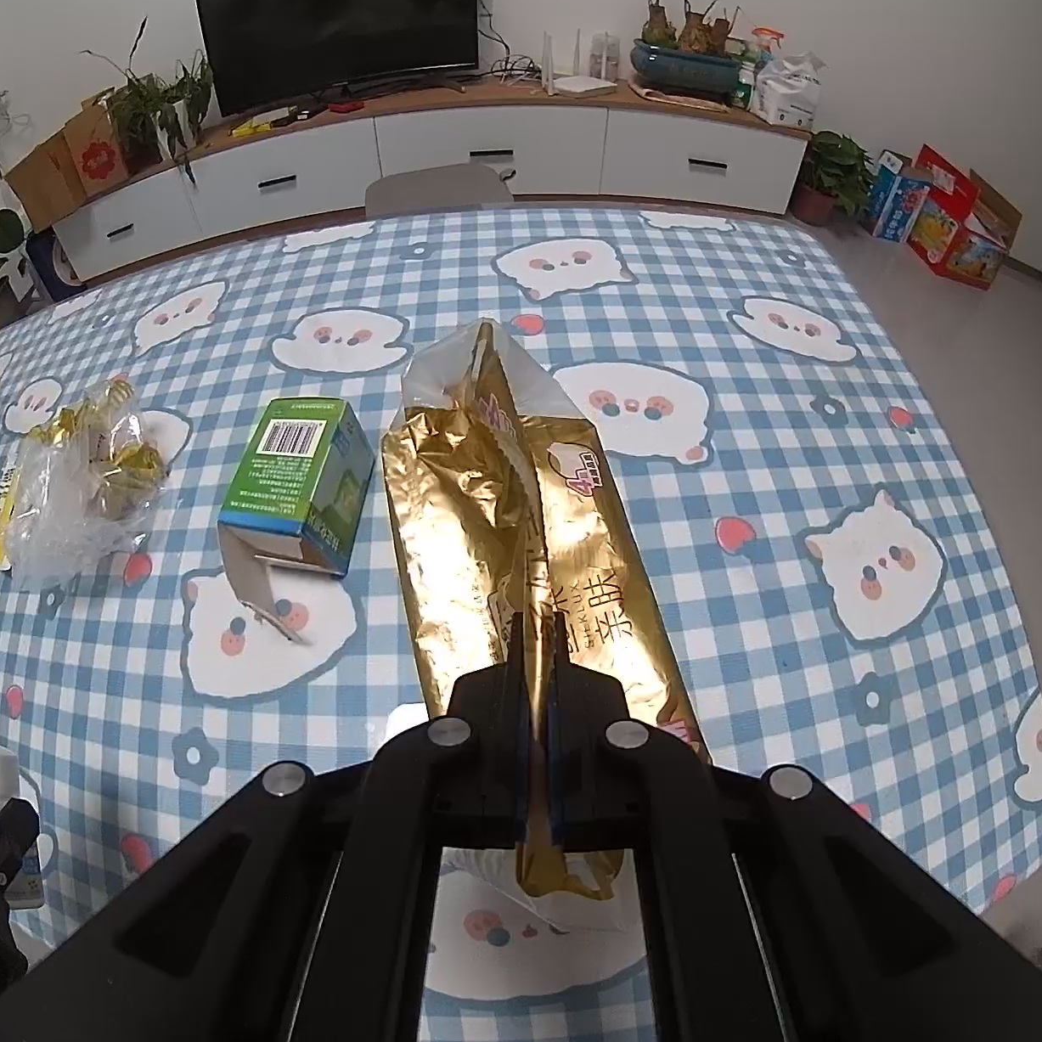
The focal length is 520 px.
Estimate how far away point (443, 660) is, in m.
0.122
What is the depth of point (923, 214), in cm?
130.0
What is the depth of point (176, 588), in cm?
23.6
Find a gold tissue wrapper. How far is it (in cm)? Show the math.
Location: (508, 509)
Edges: (415, 654), (646, 576)
Span in the image = sqrt((646 - 415)^2 + (654 - 576)^2) = 244 px
Real span ≈ 6.0 cm
Depth = focal length * real span / span in the image = 520 * 6.0 / 244 = 12.8 cm
